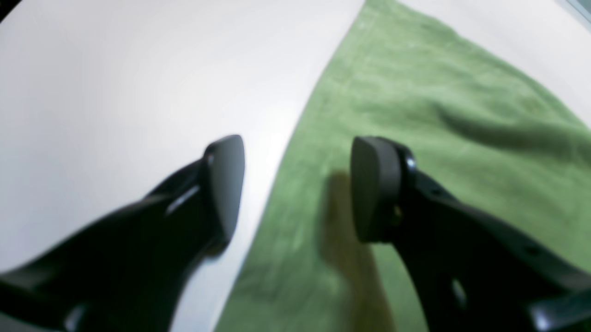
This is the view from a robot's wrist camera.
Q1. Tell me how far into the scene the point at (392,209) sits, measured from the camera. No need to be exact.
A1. Maybe 8 centimetres.

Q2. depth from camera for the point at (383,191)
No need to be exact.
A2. The point at (383,191) sits about 8 centimetres away.

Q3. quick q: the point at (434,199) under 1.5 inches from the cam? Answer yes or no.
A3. no

